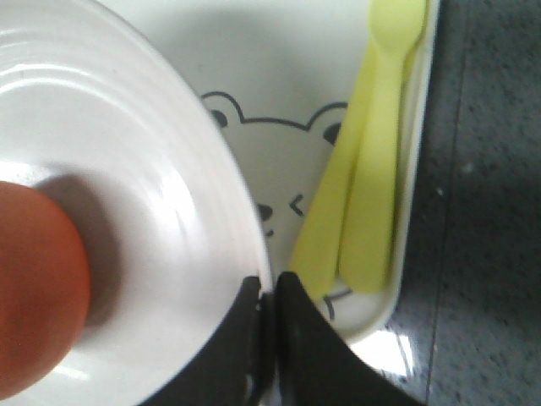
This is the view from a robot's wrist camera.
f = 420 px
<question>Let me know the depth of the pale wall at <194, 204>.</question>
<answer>not in the image</answer>
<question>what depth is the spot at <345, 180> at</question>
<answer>around 19.6cm</answer>
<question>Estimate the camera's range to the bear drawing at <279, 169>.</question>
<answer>around 21.3cm</answer>
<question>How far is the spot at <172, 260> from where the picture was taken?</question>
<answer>around 15.1cm</answer>
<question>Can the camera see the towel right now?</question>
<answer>nope</answer>
